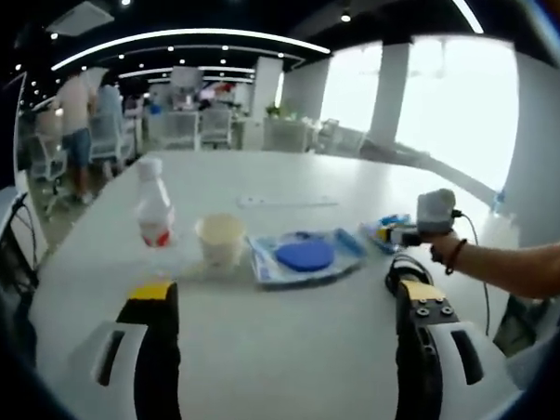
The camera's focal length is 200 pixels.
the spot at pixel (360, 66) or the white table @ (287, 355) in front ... the white table @ (287, 355)
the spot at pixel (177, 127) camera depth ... 1.94m
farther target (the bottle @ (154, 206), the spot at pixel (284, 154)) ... the spot at pixel (284, 154)
